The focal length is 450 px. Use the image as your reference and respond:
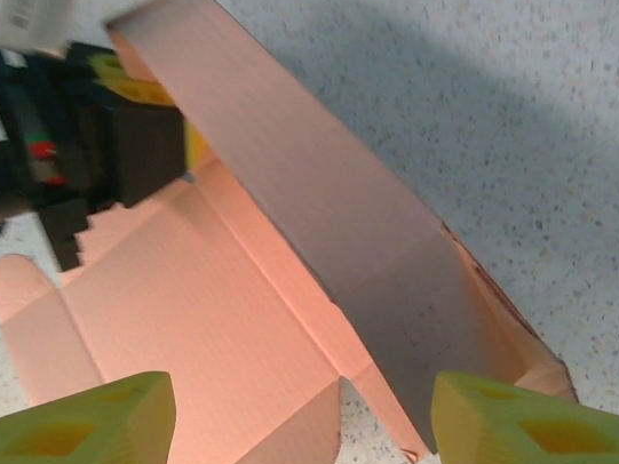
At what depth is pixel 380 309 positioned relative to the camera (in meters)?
0.117

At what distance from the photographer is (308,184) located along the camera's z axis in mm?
131

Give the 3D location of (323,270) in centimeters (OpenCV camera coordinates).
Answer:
(0.4, 1.0, 11.9)

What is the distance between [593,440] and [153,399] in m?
0.073

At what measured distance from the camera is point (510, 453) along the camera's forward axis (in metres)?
0.063

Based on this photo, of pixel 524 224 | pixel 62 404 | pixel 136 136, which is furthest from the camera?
pixel 524 224

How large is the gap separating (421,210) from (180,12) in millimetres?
123

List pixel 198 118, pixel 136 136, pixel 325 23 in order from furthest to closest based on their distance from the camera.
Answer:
pixel 325 23 > pixel 136 136 > pixel 198 118

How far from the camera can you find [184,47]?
0.161 meters

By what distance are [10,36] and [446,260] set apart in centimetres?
15.1

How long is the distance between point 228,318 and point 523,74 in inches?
8.67

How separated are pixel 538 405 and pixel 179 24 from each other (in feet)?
0.548

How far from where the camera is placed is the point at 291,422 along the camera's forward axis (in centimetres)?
22.8

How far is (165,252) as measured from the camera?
25.7 centimetres

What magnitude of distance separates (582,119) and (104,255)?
0.931ft

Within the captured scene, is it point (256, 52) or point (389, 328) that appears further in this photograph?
point (256, 52)

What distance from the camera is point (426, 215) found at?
4.88 inches

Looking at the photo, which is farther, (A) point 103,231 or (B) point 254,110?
(A) point 103,231

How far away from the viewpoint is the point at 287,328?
23.8 centimetres

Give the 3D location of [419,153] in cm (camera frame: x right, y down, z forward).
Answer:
(6.6, -4.7, 27.0)

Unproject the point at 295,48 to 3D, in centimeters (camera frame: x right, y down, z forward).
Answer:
(-1.0, -12.6, 30.5)

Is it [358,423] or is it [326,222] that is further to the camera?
[358,423]

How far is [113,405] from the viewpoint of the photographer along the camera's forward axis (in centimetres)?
7.5
